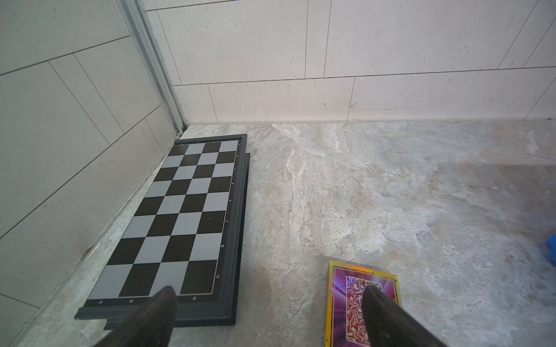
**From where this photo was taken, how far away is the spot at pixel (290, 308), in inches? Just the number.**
6.9

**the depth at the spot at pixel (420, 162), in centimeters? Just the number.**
28.9

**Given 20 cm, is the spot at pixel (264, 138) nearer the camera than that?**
no

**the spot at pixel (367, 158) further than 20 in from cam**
no

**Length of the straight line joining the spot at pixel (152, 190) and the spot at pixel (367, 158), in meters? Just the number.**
0.311

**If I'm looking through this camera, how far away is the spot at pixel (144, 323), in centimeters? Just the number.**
6.0

